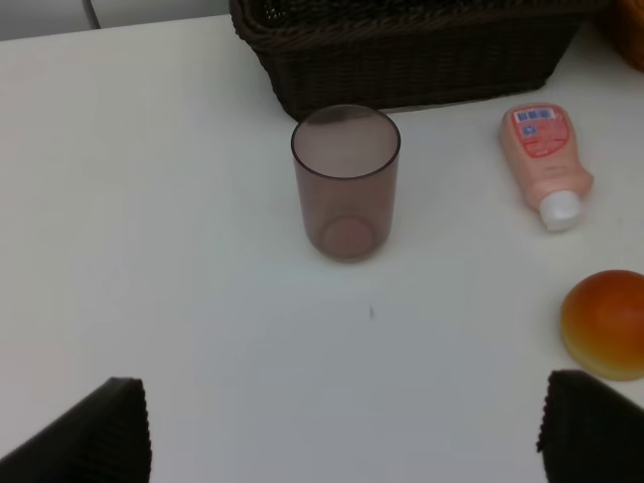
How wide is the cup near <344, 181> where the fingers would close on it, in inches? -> ~2.4 inches
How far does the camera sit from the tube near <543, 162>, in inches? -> ~17.4 inches
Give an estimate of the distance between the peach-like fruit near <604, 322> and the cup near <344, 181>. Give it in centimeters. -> ~16.8 centimeters
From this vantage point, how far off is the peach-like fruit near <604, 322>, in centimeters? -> ~35.0 centimeters
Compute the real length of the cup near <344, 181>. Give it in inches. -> ~4.2 inches
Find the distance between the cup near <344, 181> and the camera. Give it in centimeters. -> ~35.7 centimeters
